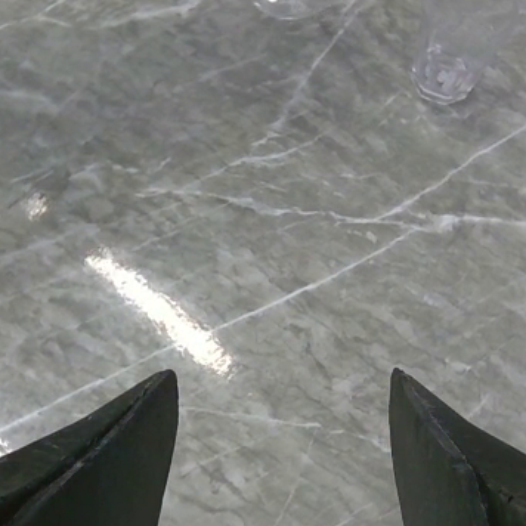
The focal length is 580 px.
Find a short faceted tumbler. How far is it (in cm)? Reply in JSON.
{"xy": [472, 11], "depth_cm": 46.9}
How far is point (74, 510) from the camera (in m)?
0.08
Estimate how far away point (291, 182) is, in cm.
41.2
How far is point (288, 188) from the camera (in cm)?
41.0
